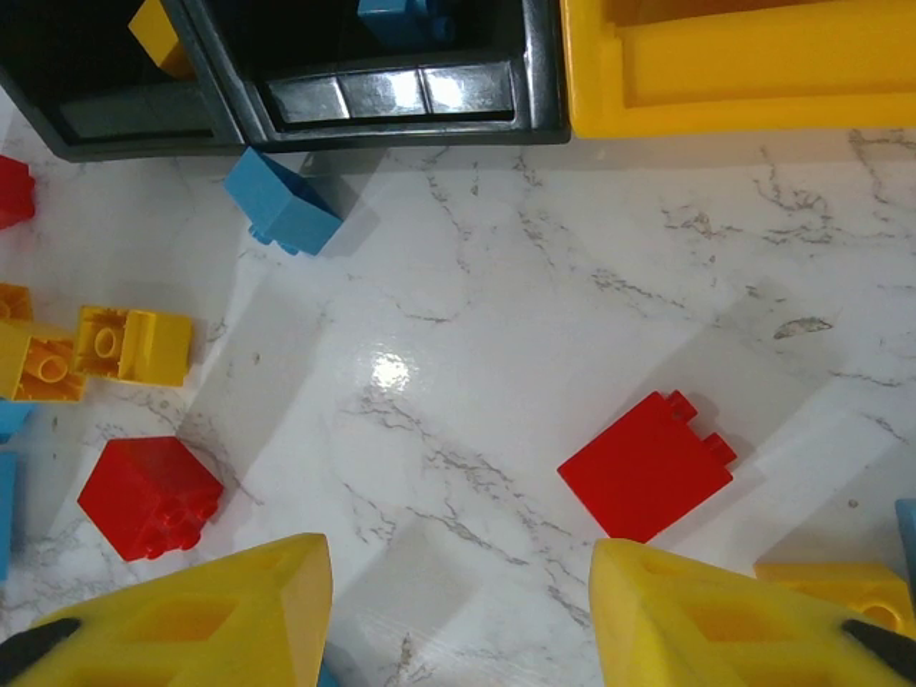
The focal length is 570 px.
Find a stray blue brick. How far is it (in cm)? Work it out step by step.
Position in the image: (284, 208)
Edge pixels: (231, 174), (327, 242)
Size in pixels = √((327 − 231)² + (242 − 174)²) = 118 px
True size ≈ 4.3 cm
Distance from the camera = focal length × true size / size in pixels = 570 × 4.3 / 118 = 20.8 cm
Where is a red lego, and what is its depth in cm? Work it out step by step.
Position in the image: (647, 471)
Edge pixels: (592, 515), (694, 434)
Size in pixels = √((694 − 592)² + (515 − 434)²) = 130 px
True size ≈ 3.7 cm
Distance from the camera = focal length × true size / size in pixels = 570 × 3.7 / 130 = 16.2 cm
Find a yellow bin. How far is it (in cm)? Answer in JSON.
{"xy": [656, 67], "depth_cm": 14.5}
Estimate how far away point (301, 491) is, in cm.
22.4
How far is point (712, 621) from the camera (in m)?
0.07
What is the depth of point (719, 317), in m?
0.17
